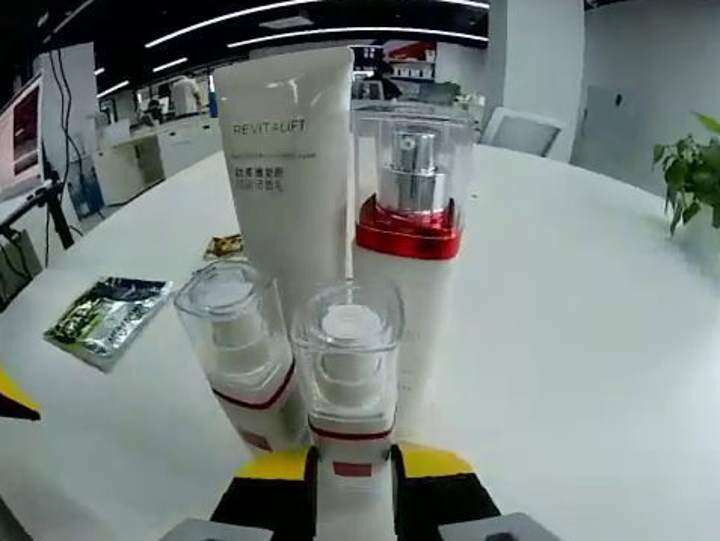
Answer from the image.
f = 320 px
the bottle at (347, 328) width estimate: 2.7 centimetres
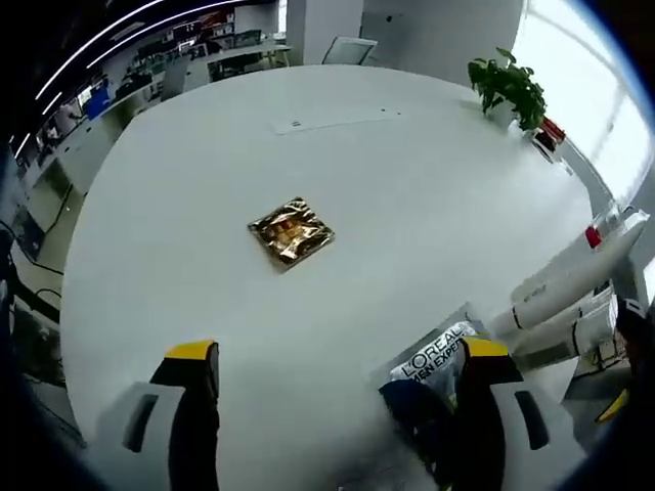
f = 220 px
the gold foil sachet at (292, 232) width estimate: 5.9 centimetres
